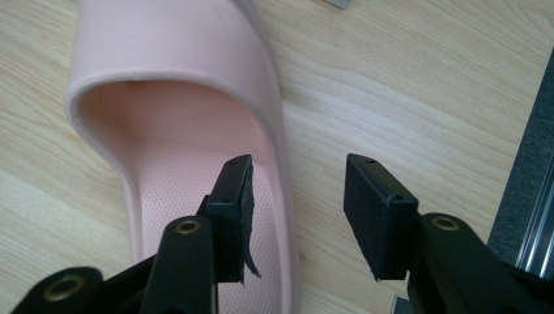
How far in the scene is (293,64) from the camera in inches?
7.80

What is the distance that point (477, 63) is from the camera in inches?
8.00

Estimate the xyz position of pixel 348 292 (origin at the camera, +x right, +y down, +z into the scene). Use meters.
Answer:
(0.043, 0.082, 0.171)

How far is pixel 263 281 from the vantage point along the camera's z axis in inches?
5.72

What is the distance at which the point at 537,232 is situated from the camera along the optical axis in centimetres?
83.1

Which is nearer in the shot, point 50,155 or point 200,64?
point 200,64

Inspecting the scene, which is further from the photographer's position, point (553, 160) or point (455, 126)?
point (553, 160)

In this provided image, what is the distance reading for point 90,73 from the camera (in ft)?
0.34

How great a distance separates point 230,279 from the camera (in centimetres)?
7.5

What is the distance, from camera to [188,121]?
0.17 metres

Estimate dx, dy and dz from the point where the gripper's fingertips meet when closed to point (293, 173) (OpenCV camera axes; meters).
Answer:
(0.002, 0.004, 0.072)

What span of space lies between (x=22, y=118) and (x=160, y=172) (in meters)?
0.11

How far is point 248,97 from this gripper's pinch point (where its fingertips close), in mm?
39

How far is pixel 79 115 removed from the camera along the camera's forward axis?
0.373 ft

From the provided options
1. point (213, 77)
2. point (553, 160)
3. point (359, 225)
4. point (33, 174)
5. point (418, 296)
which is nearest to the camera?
point (418, 296)

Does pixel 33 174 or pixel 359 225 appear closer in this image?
pixel 359 225

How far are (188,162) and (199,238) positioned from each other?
9.9 cm

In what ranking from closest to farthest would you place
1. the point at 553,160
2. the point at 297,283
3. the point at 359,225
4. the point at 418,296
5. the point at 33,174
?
the point at 418,296 < the point at 359,225 < the point at 297,283 < the point at 33,174 < the point at 553,160

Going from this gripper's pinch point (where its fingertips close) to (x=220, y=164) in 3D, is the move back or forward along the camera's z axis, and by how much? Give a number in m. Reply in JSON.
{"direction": "forward", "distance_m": 0.046}

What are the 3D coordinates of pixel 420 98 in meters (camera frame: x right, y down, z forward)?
(0.100, -0.040, 0.197)

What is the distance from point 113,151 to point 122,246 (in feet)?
0.23

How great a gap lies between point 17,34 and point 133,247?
0.17 metres

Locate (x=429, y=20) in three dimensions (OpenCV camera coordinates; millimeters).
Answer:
(113, -101, 208)

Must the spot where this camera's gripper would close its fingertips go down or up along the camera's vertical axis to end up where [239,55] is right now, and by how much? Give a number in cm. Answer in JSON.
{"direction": "up", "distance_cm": 5.4}

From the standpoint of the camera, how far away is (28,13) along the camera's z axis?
7.83 inches

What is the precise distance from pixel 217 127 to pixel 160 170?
0.04 m

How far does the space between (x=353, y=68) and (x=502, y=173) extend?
0.399 feet
